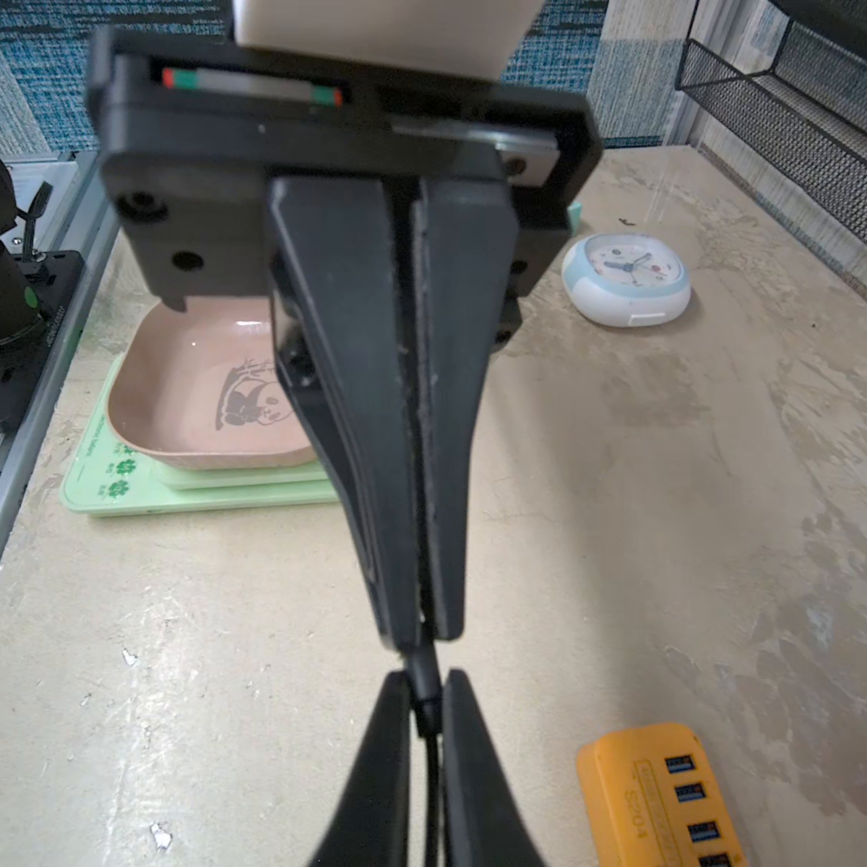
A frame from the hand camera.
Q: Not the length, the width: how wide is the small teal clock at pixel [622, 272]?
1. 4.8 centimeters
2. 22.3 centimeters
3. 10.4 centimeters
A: 3
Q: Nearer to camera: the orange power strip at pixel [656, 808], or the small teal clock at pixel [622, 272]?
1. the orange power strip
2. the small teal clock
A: 1
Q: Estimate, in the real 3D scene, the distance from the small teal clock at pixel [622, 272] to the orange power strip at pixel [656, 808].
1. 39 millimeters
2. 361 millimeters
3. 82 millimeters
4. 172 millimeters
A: 2
